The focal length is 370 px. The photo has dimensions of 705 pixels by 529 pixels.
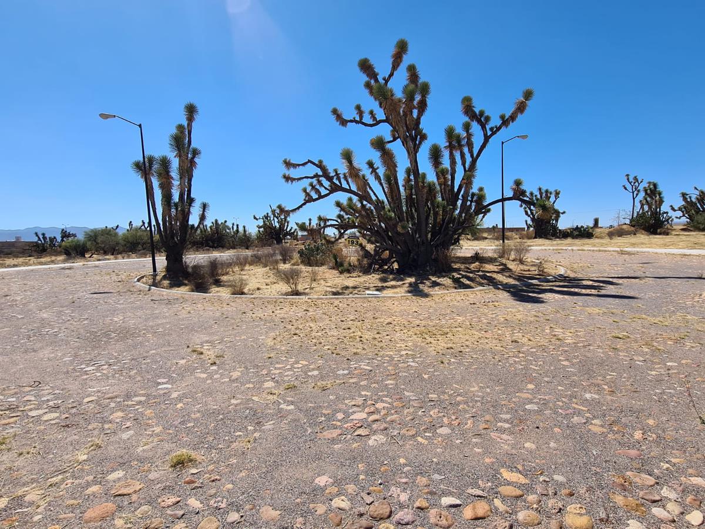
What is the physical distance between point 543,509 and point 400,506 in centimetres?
83

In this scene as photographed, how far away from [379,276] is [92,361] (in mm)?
10453

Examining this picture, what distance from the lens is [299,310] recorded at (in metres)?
8.78

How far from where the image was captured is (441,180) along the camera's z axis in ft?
50.5

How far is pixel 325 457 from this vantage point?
9.12 feet

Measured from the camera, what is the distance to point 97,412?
358cm

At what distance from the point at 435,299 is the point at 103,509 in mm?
8375

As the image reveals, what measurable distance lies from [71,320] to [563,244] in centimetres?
3155

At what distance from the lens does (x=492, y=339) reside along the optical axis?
229 inches

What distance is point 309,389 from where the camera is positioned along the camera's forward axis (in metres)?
4.05

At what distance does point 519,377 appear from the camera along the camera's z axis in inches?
166

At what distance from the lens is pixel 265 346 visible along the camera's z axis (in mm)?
5770

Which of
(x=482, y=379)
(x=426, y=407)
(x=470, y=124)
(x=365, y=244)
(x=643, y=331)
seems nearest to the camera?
(x=426, y=407)

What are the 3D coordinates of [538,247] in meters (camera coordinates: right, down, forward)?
(14.01, -1.31, 28.23)

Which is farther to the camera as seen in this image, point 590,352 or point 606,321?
point 606,321

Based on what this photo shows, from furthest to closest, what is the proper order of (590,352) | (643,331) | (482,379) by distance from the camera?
(643,331) → (590,352) → (482,379)

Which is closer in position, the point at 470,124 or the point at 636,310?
the point at 636,310

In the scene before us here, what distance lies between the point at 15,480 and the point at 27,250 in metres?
41.7

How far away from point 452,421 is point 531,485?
932 mm

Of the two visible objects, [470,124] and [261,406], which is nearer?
[261,406]

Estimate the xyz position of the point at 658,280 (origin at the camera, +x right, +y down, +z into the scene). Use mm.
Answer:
(9041, 460, 11078)

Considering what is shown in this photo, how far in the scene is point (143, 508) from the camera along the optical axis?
2.26m

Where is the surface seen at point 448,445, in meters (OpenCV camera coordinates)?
(0.74, 1.40, 2.90)
